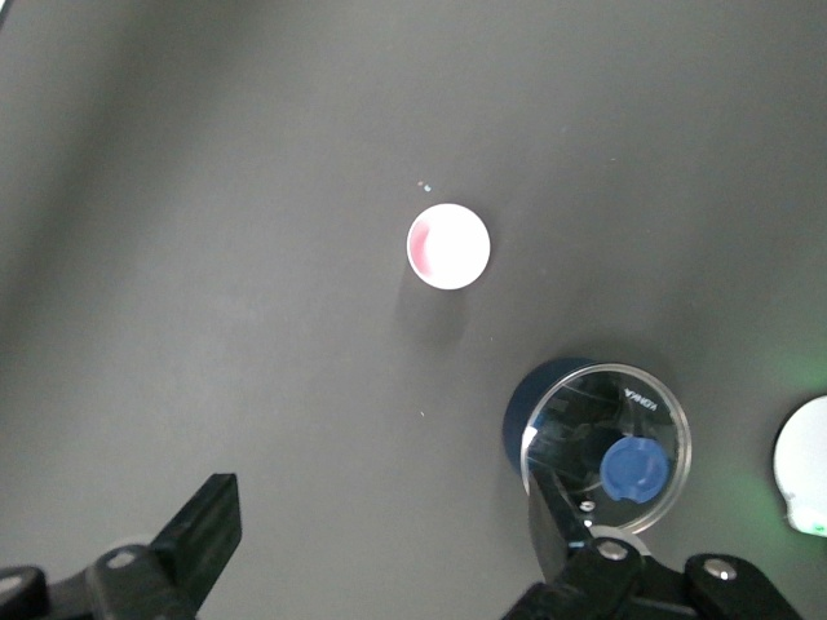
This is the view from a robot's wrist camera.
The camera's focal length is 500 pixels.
the cup grip opening:
3.0 in
range to the cup:
17.9 in
